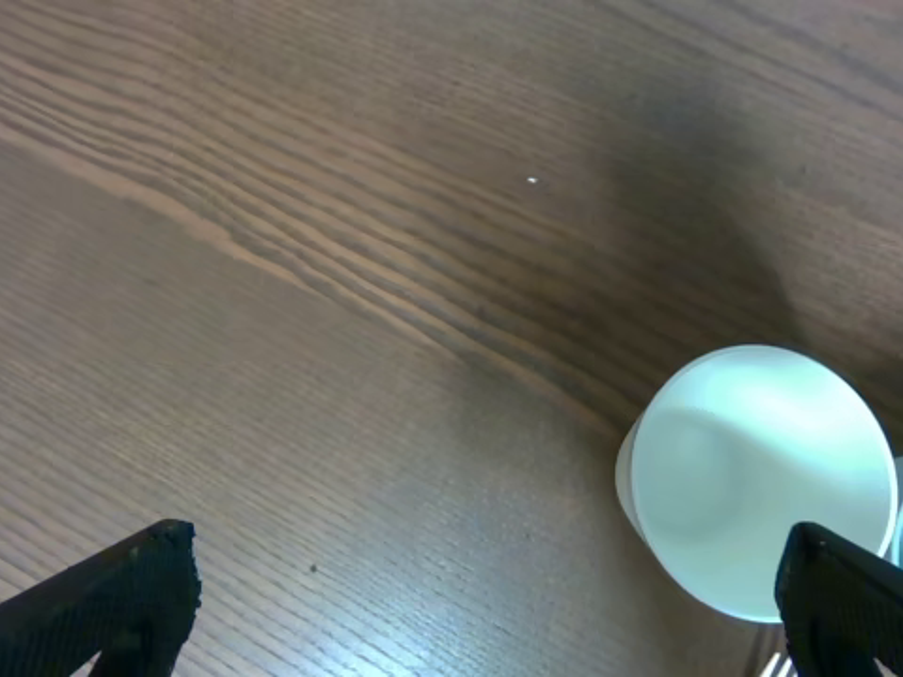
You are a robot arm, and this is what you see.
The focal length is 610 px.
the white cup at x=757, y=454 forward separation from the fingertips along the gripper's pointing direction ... 5.1 in
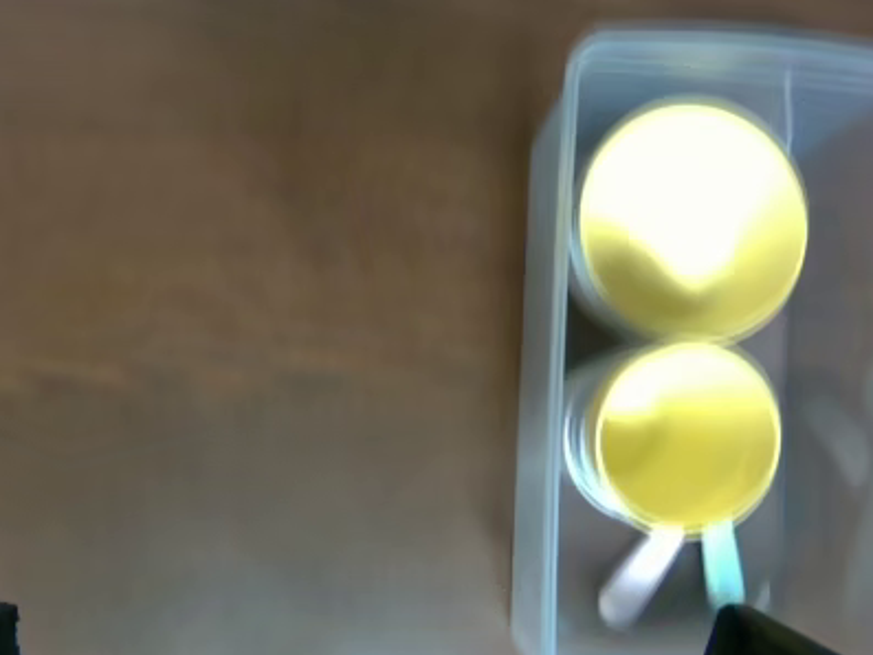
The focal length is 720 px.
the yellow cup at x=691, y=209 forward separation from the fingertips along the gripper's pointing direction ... 12.5 in
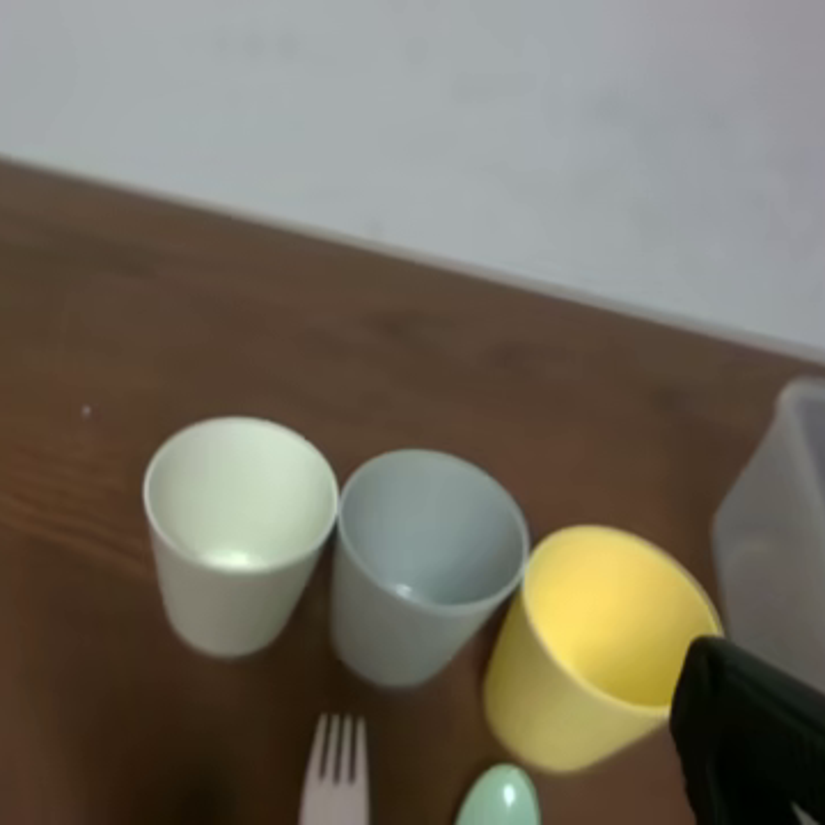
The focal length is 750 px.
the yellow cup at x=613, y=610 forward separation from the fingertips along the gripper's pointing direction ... 7.0 in
